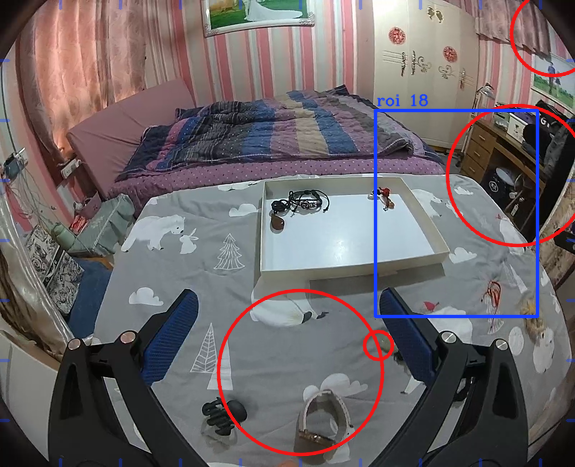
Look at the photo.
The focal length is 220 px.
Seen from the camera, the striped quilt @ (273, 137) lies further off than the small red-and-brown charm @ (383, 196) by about 0.823 m.
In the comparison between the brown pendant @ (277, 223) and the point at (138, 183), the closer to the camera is the brown pendant @ (277, 223).
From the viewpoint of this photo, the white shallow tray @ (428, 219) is 0.379 m away.
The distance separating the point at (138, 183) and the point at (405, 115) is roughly 2.705 m.
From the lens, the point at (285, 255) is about 0.373 m away.
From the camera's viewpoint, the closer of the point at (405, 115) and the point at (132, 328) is the point at (132, 328).
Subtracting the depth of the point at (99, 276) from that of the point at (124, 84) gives 0.557 m.
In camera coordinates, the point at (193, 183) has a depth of 1.134 m.
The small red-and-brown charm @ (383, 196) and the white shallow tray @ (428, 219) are 0.125 m apart.
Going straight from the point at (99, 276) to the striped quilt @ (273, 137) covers 1.216 m.
